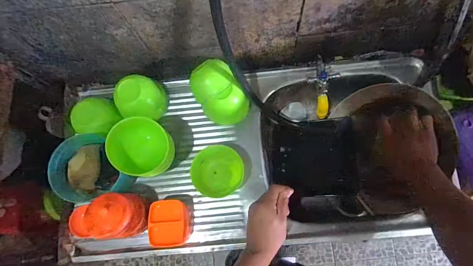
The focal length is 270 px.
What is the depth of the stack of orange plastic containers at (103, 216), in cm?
53.5
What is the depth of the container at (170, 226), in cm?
57.5
